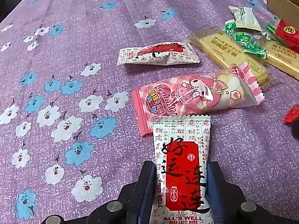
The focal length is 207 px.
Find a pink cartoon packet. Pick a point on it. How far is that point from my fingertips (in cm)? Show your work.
Where the fingertips would meet: at (179, 166), depth ≈ 13.1 cm
Pink cartoon packet: at (196, 94), depth ≈ 14.6 cm
Forward = object depth - fingertip depth = 14.6 - 13.1 = 1.5 cm
Right of the fingertips ≈ 1.2 cm
Down from the fingertips ≈ -4.8 cm
Straight-line distance = sqrt(forward^2 + right^2 + down^2) = sqrt(1.5^2 + 1.2^2 + (-4.8)^2) = 5.2 cm
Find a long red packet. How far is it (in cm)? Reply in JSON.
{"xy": [298, 43], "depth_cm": 18.8}
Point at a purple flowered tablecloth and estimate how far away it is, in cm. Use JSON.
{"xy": [55, 56], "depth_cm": 20.3}
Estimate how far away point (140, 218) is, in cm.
7.4
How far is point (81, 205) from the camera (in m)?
0.111
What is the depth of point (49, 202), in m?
0.110
